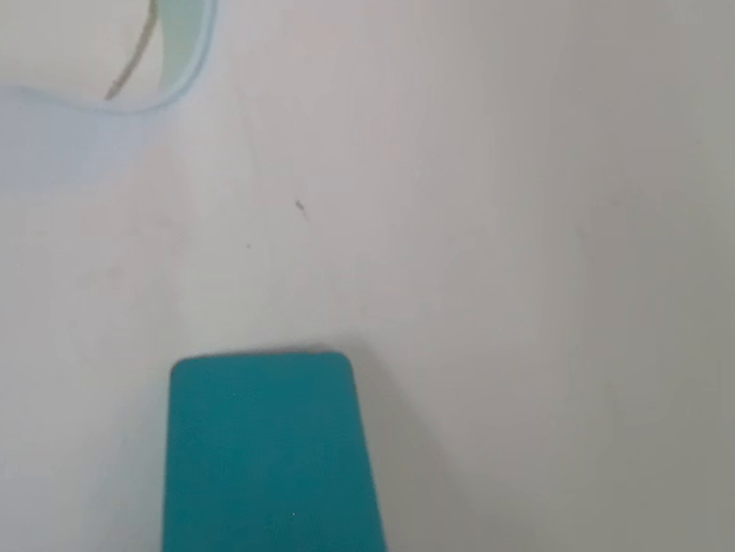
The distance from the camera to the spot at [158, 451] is 101 mm.
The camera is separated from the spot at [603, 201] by 139 mm.
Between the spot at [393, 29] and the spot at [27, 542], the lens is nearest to the spot at [27, 542].
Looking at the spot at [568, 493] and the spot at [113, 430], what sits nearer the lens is the spot at [113, 430].
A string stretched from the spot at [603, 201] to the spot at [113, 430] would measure 104 mm.
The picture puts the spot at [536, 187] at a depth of 132 mm.
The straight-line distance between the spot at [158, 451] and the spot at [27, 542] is 23 mm.
